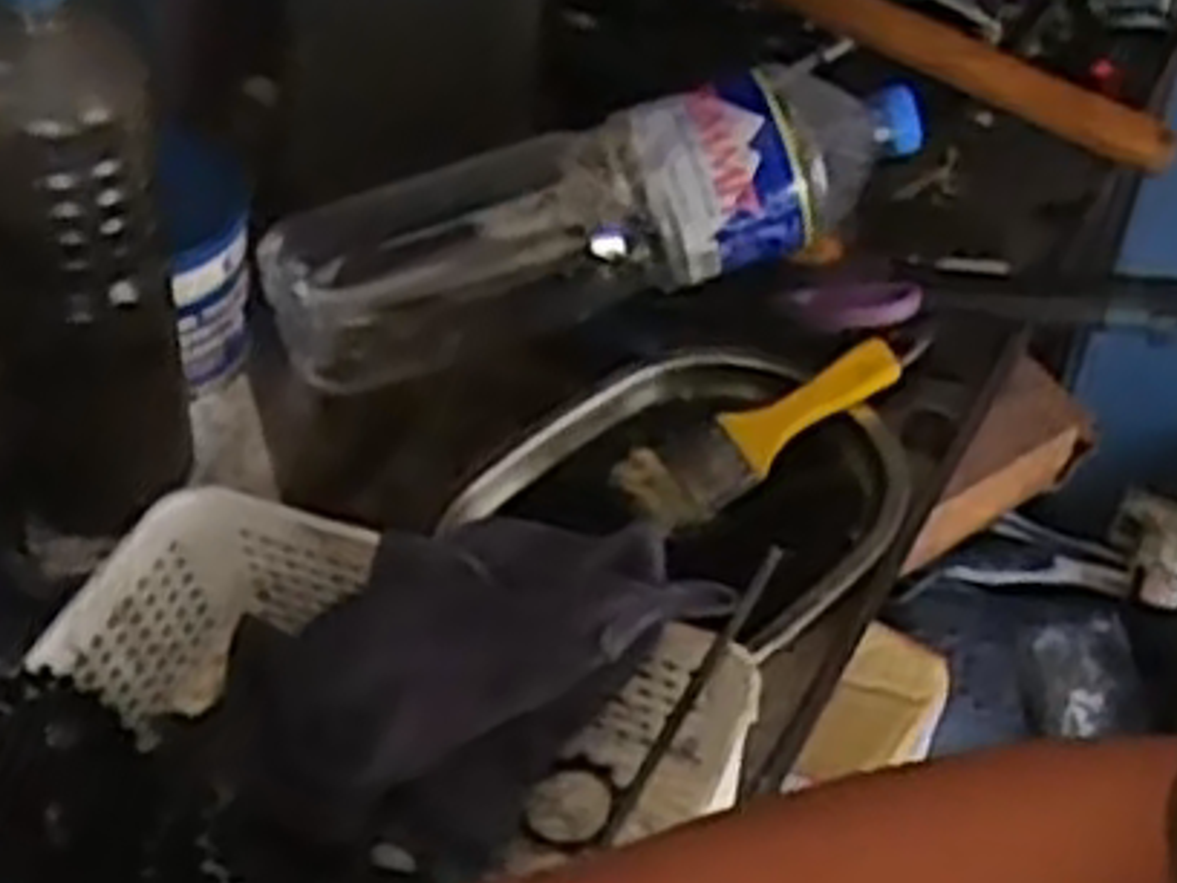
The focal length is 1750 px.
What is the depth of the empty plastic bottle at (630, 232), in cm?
81.8
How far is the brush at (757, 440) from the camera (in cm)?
78.1
